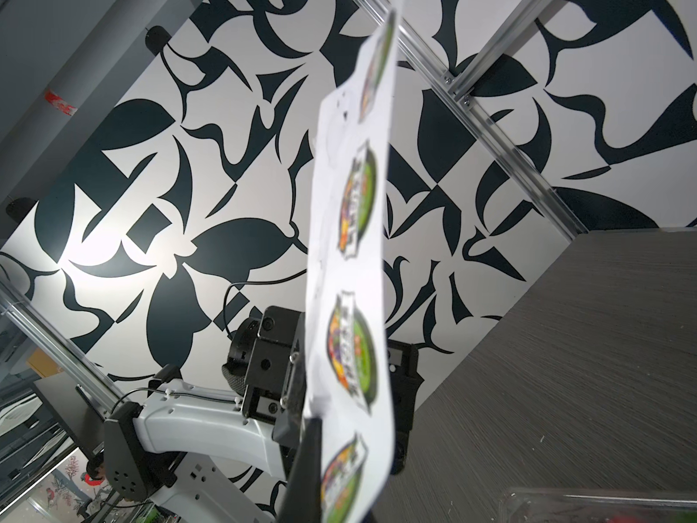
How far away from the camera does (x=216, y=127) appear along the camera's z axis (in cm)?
63.5

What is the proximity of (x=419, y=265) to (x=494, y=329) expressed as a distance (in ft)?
0.666

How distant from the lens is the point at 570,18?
0.425 meters

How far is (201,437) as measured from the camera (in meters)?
0.280

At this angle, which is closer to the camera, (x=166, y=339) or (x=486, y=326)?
(x=166, y=339)

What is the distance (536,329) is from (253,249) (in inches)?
23.32

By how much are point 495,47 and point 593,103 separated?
0.562 feet

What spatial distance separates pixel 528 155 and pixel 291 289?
1.940 ft

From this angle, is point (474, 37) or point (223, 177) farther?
point (223, 177)

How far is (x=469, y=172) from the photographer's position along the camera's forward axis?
2.307 ft

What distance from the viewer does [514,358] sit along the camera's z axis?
55.4 centimetres

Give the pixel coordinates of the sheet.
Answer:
[353, 271]

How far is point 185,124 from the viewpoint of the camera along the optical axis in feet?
2.057

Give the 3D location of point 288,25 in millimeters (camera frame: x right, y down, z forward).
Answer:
(-135, -484, 637)

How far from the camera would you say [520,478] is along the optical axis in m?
0.399

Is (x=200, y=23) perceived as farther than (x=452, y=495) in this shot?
Yes

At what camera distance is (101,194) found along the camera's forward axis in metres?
0.618

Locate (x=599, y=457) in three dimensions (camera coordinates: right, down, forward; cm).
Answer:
(28.6, 21.0, 35.6)
